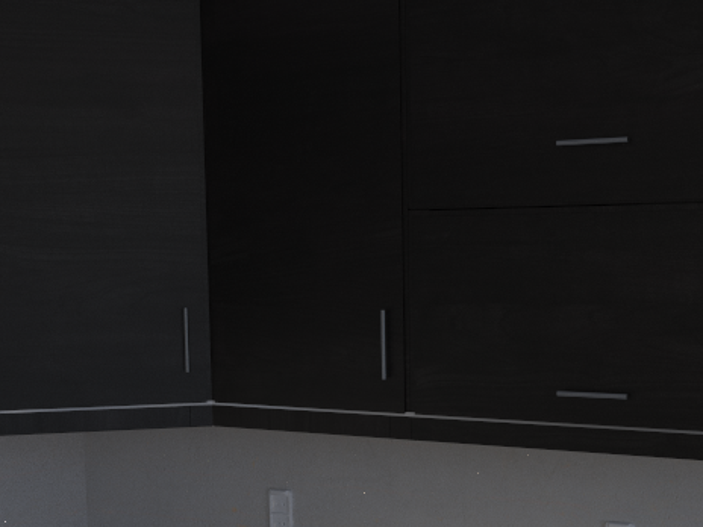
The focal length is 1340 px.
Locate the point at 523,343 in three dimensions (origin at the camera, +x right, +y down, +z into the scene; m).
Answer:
(0.29, 0.13, 2.26)

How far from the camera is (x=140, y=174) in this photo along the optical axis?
2.61m

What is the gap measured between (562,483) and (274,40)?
1.00 meters

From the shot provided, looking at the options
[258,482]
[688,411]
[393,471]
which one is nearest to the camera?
[688,411]

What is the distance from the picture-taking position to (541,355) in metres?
2.24

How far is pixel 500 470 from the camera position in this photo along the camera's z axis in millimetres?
2660

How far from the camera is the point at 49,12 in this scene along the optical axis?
258cm

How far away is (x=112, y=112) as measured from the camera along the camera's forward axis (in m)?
2.60

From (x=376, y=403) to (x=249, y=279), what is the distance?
36 centimetres

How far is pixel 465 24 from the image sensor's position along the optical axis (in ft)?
7.59

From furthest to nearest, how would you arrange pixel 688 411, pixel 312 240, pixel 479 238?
pixel 312 240 > pixel 479 238 > pixel 688 411

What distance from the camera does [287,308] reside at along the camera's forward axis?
2.53 m

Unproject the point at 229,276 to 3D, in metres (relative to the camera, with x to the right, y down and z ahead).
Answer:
(-0.23, 0.03, 2.60)

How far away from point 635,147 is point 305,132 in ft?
2.11

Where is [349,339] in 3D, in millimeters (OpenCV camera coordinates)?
(-4, 140, 2455)

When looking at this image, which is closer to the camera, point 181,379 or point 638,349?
point 638,349

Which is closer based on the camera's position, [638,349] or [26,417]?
[638,349]

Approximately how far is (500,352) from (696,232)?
0.40 meters

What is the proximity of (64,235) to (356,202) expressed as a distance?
1.86 ft

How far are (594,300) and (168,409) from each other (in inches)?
35.4

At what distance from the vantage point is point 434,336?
2357mm

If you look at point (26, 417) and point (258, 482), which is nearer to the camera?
point (26, 417)

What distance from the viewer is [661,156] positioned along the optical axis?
6.97 feet
